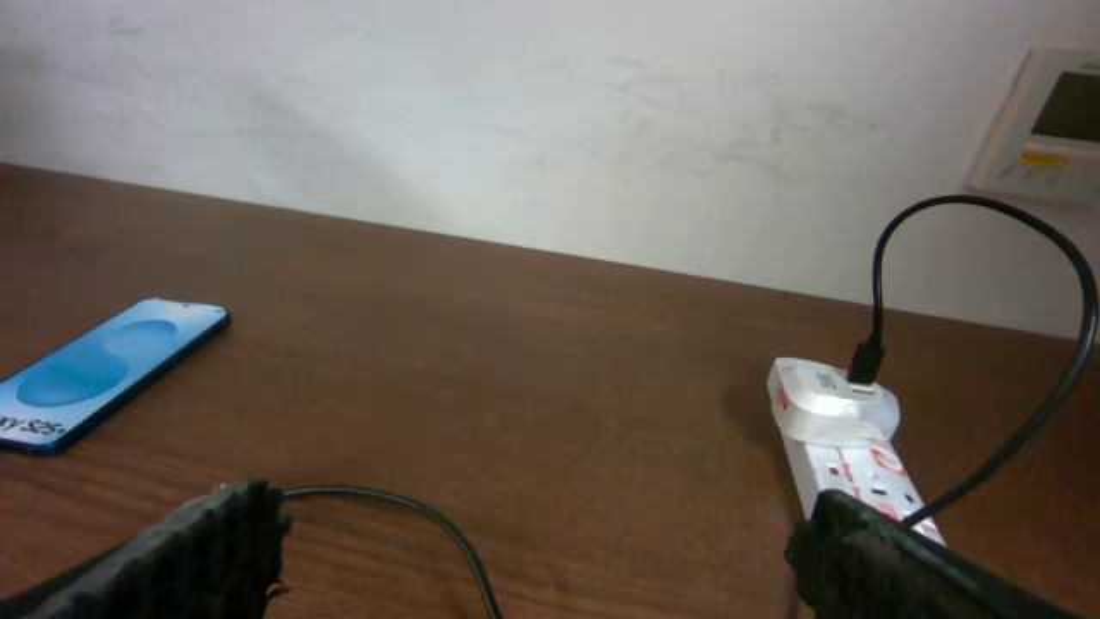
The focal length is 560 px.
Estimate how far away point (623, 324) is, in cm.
50.7
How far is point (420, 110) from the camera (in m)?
0.583
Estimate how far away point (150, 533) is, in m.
0.071
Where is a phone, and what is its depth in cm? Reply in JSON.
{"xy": [74, 387], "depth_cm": 34.4}
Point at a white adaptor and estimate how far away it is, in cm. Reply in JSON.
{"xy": [837, 418], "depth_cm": 33.7}
